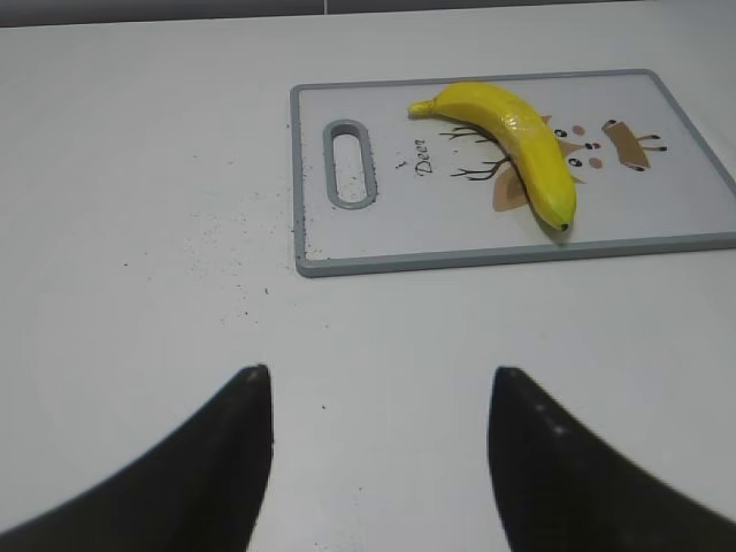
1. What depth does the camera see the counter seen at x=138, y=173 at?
48.8 cm.
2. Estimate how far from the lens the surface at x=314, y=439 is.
I'd estimate 33.7 cm.
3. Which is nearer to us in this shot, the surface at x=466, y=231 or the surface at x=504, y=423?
The surface at x=504, y=423 sits closer.
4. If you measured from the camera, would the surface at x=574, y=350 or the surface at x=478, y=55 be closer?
It looks like the surface at x=574, y=350 is nearer.
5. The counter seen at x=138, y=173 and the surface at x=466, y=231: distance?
I'd say 28.3 cm.
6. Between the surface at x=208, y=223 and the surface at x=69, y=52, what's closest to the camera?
The surface at x=208, y=223 is in front.
